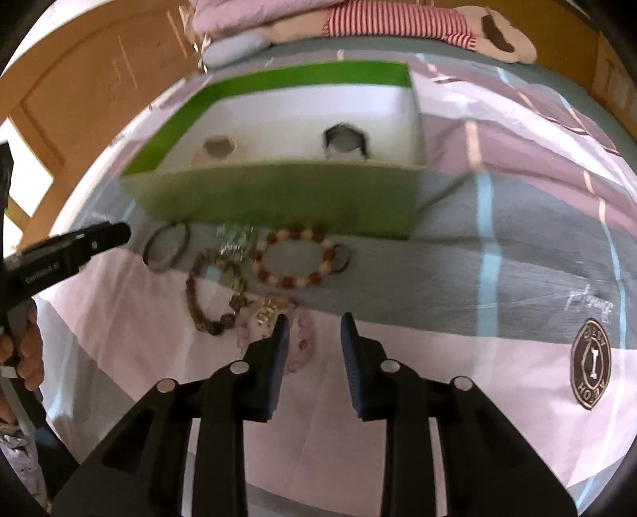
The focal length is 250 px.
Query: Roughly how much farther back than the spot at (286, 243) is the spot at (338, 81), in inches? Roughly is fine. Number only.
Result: 2
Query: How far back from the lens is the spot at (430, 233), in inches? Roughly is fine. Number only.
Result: 7
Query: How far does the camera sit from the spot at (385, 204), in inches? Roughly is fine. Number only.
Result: 6
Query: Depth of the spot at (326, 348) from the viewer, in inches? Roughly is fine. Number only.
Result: 6
